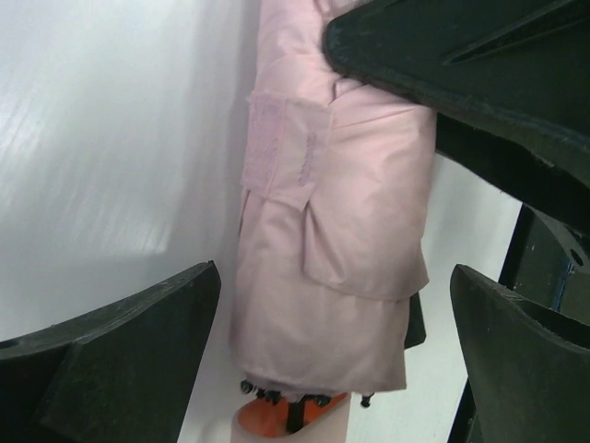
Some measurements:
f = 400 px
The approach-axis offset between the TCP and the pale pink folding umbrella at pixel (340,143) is 1 cm.
